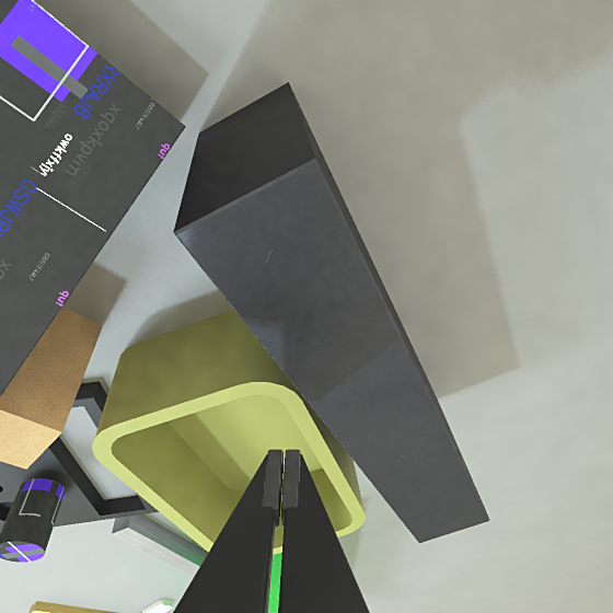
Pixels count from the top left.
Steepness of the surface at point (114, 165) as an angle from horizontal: 32 deg
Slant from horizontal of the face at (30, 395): 90 deg
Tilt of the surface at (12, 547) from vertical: 90 deg
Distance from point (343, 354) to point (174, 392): 10 cm
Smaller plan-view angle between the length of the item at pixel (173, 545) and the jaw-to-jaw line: 64 deg
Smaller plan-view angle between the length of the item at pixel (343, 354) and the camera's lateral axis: 64 deg
